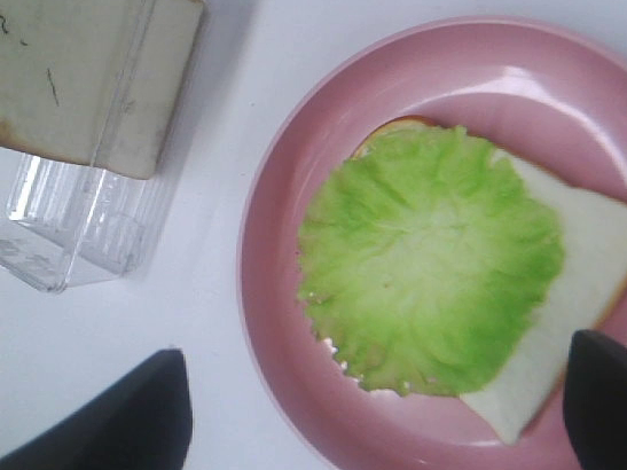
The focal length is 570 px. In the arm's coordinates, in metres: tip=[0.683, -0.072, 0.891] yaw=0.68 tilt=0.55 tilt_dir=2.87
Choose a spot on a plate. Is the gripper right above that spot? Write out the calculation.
Plate: pixel (533, 87)
Spot straight below the gripper: (460, 329)
Error right in the picture ≈ 0.030 m
Error up in the picture ≈ 0.103 m
Picture right, in the arm's axes = (cos(yaw), sin(yaw)) = (cos(0.68), sin(0.68)) = (0.778, 0.629)
Picture up, in the arm's axes = (-sin(yaw), cos(yaw)) = (-0.629, 0.778)
Move = error right × picture right + error up × picture up = 0.030 × (0.778, 0.629) + 0.103 × (-0.629, 0.778) = (-0.041, 0.099) m
Goal = tip + move = (0.683, -0.072) + (-0.041, 0.099) = (0.642, 0.027) m
Length of the move = √((-0.041)² + 0.099²) = 0.107 m
Lined up (within 0.02 m)? 0.107 ≥ 0.02, so no
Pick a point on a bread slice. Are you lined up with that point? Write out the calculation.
Bread slice: pixel (610, 235)
Spot straight below the gripper: (460, 329)
Error right in the picture ≈ 0.058 m
Error up in the picture ≈ 0.038 m
Picture right, in the arm's axes = (cos(yaw), sin(yaw)) = (cos(0.68), sin(0.68)) = (0.778, 0.629)
Picture up, in the arm's axes = (-sin(yaw), cos(yaw)) = (-0.629, 0.778)
Move = error right × picture right + error up × picture up = 0.058 × (0.778, 0.629) + 0.038 × (-0.629, 0.778) = (0.021, 0.066) m
Goal = tip + move = (0.683, -0.072) + (0.021, 0.066) = (0.704, -0.006) m
Length of the move = √(0.021² + 0.066²) = 0.069 m
Lined up (within 0.02 m)? 0.069 ≥ 0.02, so no
